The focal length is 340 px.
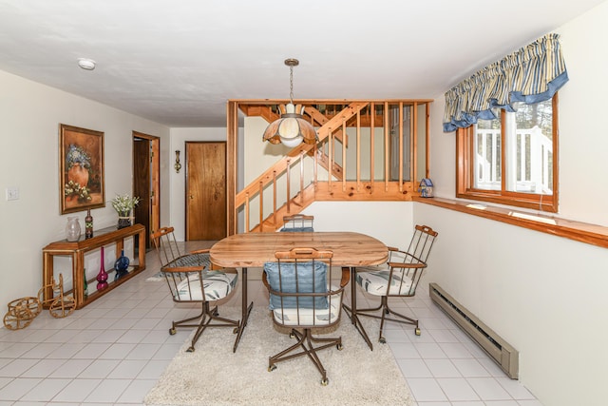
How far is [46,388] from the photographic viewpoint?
7.23ft

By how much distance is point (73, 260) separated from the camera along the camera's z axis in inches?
137

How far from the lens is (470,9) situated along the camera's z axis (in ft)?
6.68

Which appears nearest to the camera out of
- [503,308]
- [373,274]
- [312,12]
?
[312,12]

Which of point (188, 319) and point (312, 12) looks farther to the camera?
point (188, 319)

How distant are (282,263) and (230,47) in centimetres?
167

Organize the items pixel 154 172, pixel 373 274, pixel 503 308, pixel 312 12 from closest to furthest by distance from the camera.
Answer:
1. pixel 312 12
2. pixel 503 308
3. pixel 373 274
4. pixel 154 172

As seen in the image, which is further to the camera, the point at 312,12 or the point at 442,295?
the point at 442,295

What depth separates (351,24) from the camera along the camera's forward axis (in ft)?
7.29

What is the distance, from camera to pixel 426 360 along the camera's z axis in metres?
2.52

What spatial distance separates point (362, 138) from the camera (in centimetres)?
655

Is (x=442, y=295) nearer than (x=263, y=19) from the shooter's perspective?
No

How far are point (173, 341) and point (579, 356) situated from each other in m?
2.77

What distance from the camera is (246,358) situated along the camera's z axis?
2547 mm

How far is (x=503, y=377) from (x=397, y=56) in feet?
8.23

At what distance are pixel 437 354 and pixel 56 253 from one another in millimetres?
3735

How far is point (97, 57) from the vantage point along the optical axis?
2779 mm

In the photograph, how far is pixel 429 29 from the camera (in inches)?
90.1

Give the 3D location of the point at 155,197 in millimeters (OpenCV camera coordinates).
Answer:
(-2745, -105, 6277)

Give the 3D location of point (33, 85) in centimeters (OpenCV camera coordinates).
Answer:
(-273, -119, 343)

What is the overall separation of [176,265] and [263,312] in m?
1.96

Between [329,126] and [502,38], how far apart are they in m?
2.33

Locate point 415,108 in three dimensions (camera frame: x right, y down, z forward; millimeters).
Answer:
(1462, -1232, 4453)
